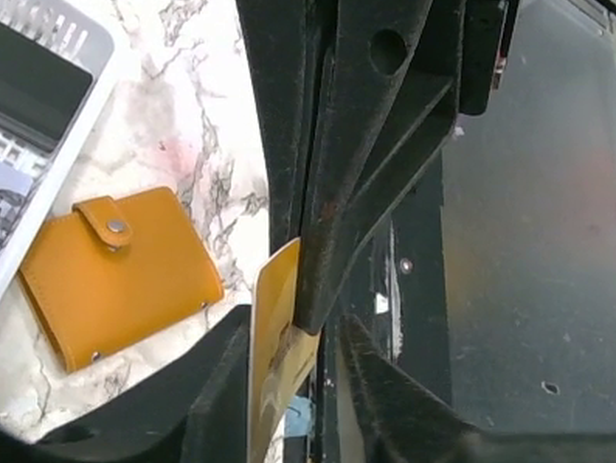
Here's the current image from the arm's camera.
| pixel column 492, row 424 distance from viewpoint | 50 centimeters. |
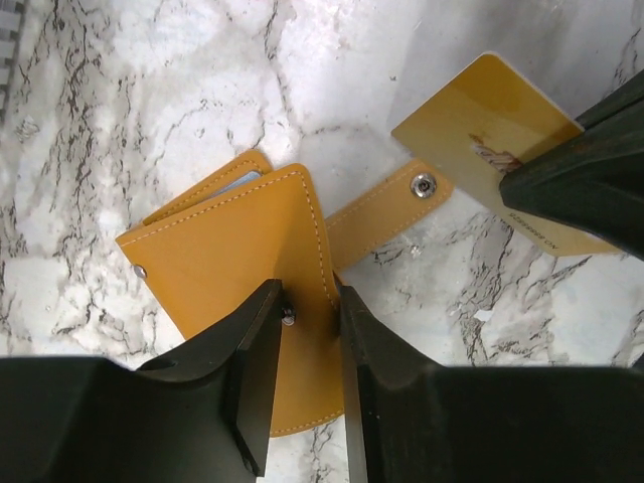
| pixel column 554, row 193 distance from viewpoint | 11 centimeters. |
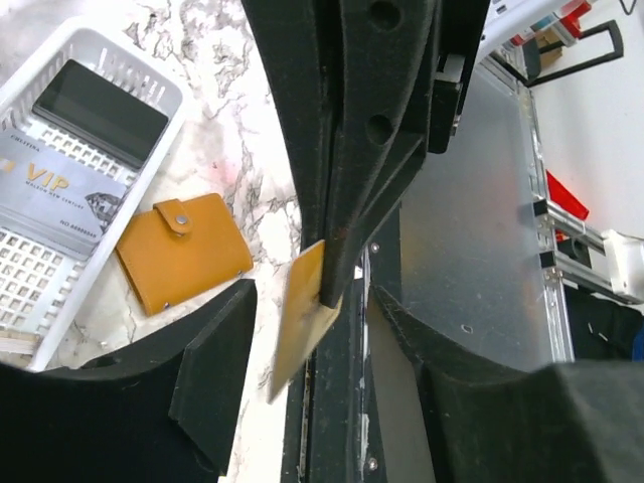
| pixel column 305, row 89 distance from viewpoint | 12 centimeters. |
